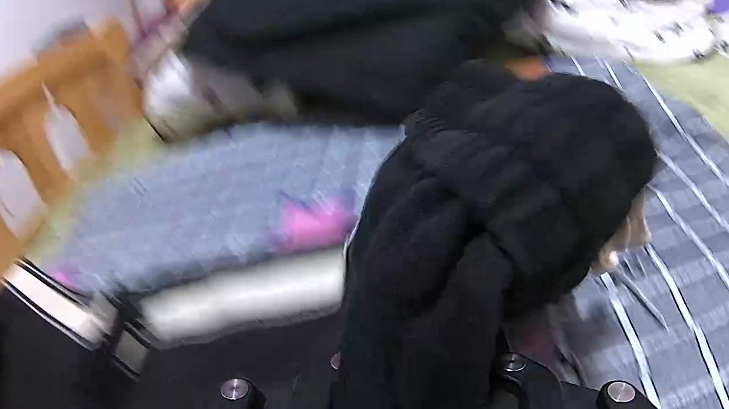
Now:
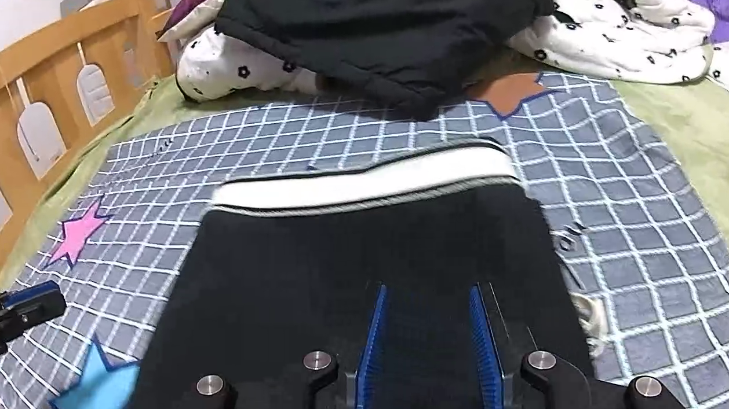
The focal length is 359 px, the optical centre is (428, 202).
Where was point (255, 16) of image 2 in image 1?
[221, 34]
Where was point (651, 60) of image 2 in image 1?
[659, 37]
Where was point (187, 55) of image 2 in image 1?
[152, 85]
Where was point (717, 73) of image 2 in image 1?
[725, 44]
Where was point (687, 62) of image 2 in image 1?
[695, 36]
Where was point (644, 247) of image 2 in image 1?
[721, 255]
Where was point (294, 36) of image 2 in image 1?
[265, 52]
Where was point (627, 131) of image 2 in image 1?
[667, 118]
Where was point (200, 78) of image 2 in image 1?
[168, 110]
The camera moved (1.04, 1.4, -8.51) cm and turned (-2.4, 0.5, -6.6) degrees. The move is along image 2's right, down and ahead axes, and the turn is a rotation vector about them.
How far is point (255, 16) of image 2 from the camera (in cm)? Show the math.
In image 1: (221, 34)
Lens distortion: too large to triangulate
Depth ~ 50.3 cm
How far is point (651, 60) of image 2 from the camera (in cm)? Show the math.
In image 1: (659, 37)
Lens distortion: too large to triangulate
Depth ~ 63.4 cm
